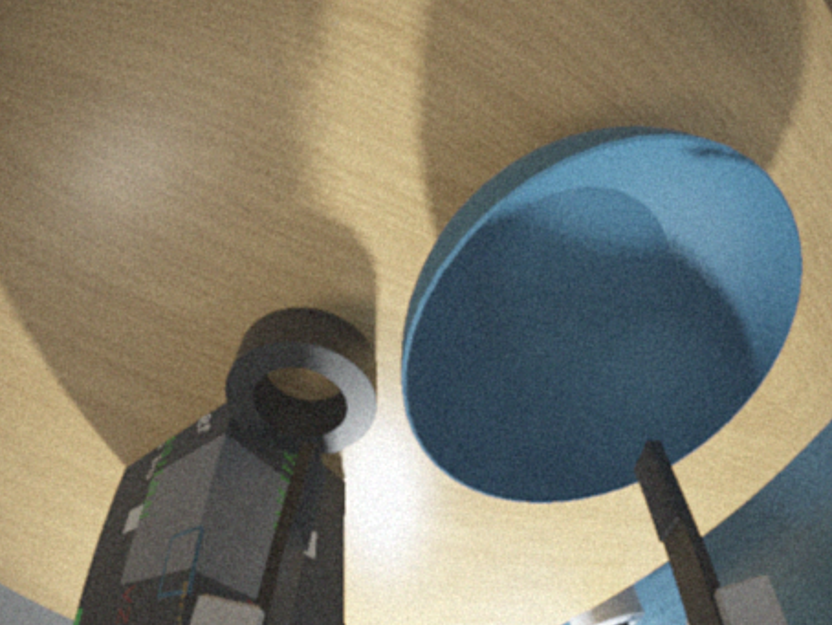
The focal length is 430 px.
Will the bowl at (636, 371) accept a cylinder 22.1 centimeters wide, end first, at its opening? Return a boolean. false
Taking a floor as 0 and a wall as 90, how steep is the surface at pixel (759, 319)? 81°
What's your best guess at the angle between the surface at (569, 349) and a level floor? 0°
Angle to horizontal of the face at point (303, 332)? 90°
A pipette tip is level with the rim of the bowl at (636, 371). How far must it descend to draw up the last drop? 4.3 centimeters
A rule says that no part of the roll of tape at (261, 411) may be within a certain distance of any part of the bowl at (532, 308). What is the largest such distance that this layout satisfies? 1.7 centimeters
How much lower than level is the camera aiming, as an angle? 57°
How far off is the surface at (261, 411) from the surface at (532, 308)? 9.8 centimeters
